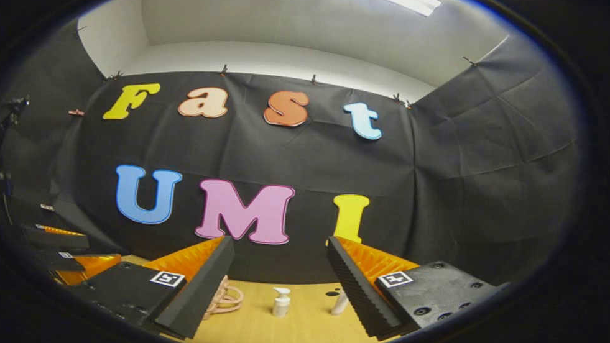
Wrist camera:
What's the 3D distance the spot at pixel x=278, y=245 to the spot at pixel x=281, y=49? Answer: My estimate is 175.0 cm.
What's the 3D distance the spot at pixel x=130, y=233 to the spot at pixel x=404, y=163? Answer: My estimate is 140.6 cm.
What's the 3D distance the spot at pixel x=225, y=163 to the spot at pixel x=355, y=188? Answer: My estimate is 54.4 cm.
